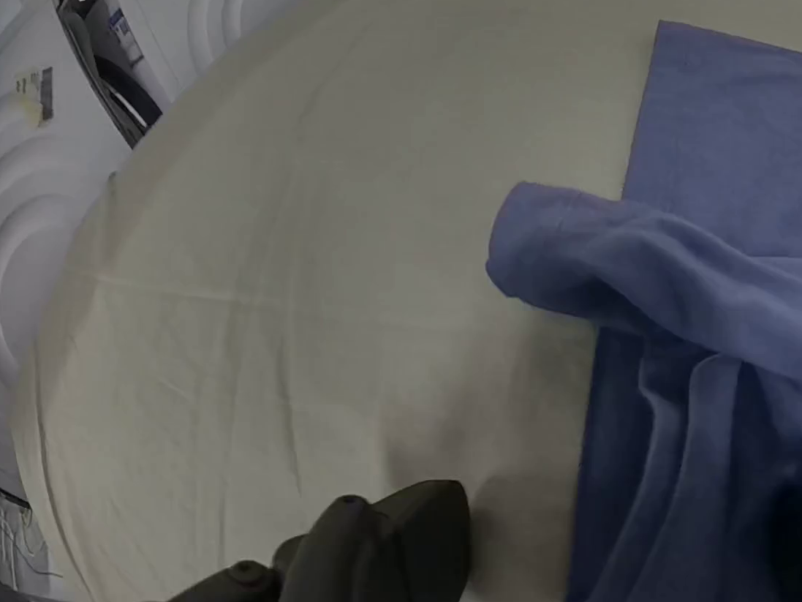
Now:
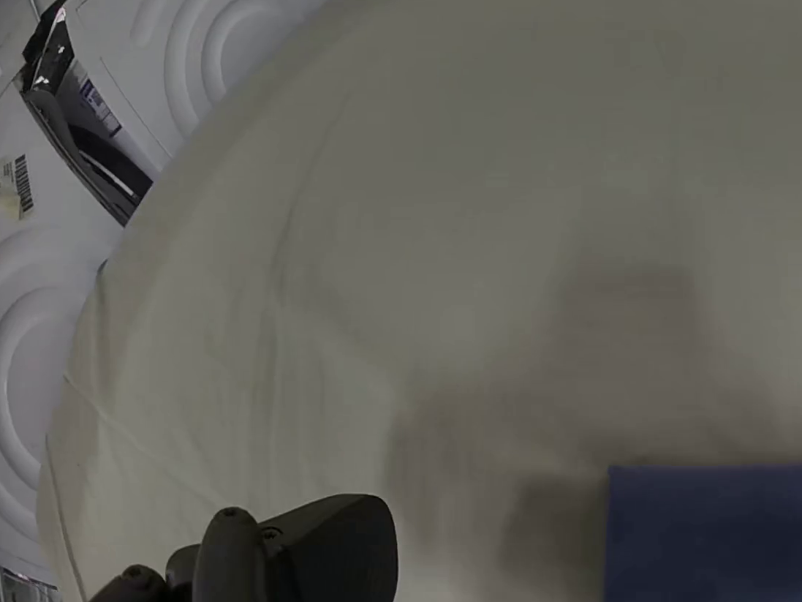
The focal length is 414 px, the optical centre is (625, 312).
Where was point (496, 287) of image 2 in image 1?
[478, 124]
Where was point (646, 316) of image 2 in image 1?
[590, 137]
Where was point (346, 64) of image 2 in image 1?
[365, 8]
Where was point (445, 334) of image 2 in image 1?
[434, 150]
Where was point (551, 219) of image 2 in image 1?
[527, 88]
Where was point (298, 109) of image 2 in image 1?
[321, 38]
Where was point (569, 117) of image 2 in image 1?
[550, 36]
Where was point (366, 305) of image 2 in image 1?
[373, 141]
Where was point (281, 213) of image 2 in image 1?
[304, 100]
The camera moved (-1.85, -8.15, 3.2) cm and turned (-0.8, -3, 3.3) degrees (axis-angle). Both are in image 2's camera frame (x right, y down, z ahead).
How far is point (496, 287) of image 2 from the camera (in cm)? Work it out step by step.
In image 1: (478, 124)
Lens distortion: too large to triangulate
Estimated depth ≈ 15.2 cm
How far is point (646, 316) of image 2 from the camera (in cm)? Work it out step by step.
In image 1: (590, 137)
Lens distortion: too large to triangulate
Estimated depth ≈ 14.2 cm
